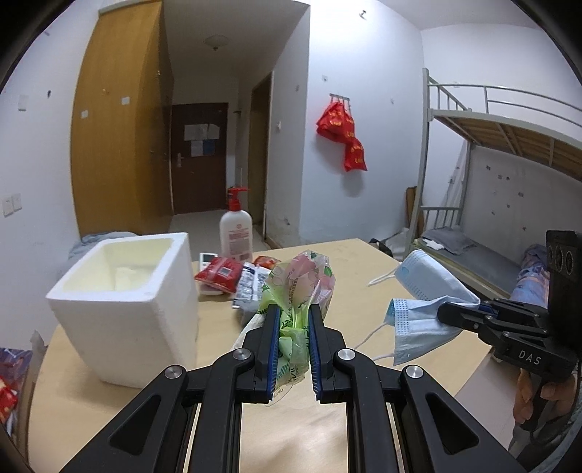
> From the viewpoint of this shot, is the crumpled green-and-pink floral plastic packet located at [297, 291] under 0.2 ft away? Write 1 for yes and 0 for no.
0
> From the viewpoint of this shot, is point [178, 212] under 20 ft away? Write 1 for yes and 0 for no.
1
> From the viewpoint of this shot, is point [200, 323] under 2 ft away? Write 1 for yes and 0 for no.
1
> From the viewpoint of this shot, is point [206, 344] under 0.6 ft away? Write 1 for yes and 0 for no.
0
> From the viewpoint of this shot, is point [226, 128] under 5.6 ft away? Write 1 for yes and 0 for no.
0
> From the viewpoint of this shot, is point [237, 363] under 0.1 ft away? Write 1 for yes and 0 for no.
0
